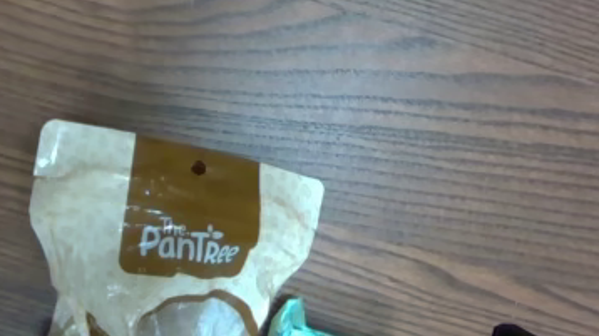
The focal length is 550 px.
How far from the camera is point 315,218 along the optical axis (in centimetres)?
30.9

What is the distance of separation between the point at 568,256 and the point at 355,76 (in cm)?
16.6

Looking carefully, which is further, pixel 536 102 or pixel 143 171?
pixel 536 102

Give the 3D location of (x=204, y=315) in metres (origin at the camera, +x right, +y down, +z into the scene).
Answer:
(-0.047, 0.073, 0.267)

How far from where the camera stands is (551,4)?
0.33 metres

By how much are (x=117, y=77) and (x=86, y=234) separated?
9.5 cm

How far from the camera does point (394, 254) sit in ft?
1.06

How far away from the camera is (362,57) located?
312mm

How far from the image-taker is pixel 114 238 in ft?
0.77

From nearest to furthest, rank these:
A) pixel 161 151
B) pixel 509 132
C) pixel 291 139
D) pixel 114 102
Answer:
pixel 161 151
pixel 114 102
pixel 291 139
pixel 509 132

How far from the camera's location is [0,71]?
0.27m

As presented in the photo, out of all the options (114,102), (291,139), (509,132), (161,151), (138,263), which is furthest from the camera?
(509,132)

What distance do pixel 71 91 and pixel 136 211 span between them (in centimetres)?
8.8

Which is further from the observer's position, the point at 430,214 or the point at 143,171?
the point at 430,214

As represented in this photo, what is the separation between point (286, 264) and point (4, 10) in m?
0.20

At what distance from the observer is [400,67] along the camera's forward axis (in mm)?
317

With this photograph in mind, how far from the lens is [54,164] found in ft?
0.77

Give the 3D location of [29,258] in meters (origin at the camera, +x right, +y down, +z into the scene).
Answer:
(-0.148, 0.050, 0.280)

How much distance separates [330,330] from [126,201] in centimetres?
14.5

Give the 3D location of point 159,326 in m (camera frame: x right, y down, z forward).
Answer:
(-0.067, 0.076, 0.256)

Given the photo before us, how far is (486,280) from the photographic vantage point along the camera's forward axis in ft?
1.10

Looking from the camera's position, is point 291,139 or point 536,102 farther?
point 536,102

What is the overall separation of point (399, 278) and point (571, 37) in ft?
0.56
